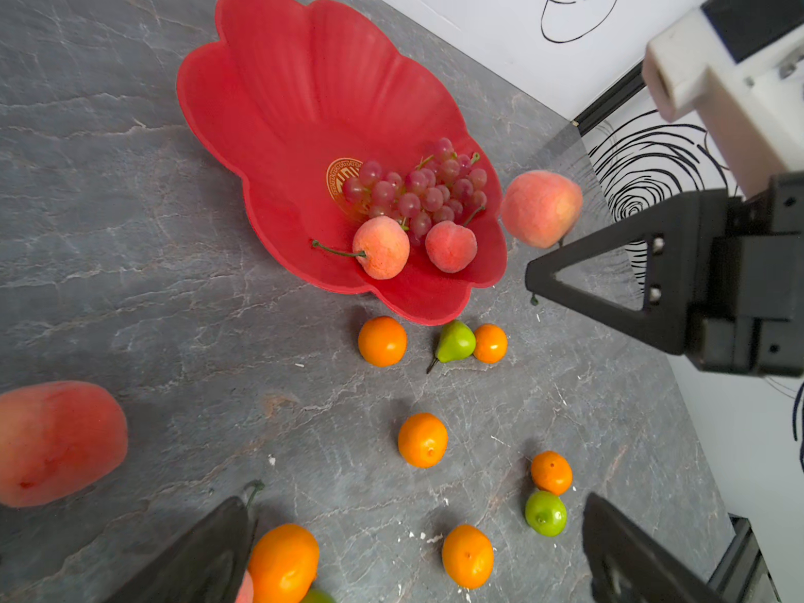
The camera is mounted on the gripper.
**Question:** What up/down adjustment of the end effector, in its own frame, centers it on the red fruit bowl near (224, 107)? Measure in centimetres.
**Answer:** 9.8 centimetres up.

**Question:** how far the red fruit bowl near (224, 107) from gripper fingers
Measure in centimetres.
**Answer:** Around 22.9 centimetres.

